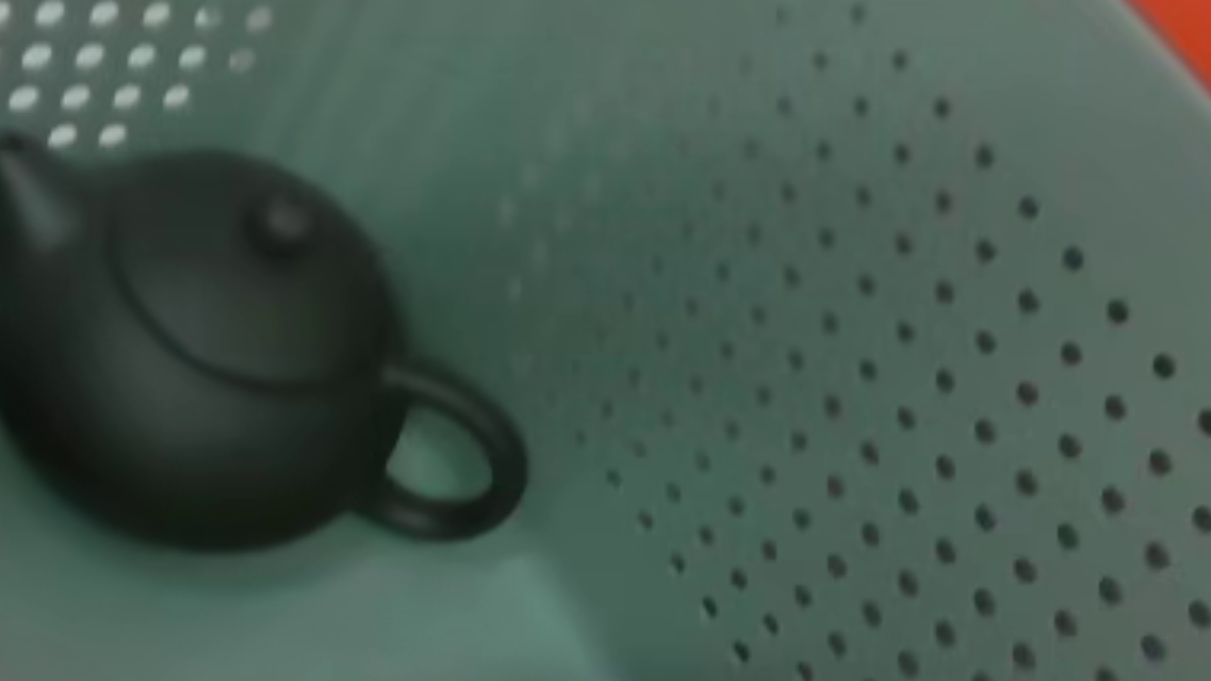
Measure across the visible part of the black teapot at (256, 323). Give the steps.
Actual size ≈ 6.9 cm
Edge pixels: (247, 547), (263, 164)
Size in pixels = √((263 - 247)² + (547 - 164)²) = 383 px
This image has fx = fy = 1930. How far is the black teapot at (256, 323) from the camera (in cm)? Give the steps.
Distance = focal length · actual size / size in pixels = 1930 · 6.9 / 383 = 34.8 cm
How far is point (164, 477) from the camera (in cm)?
33.0
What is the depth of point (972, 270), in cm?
29.4
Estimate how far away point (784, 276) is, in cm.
32.2
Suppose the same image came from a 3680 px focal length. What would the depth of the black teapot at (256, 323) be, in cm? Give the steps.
Distance = focal length · actual size / size in pixels = 3680 · 6.9 / 383 = 66.3 cm
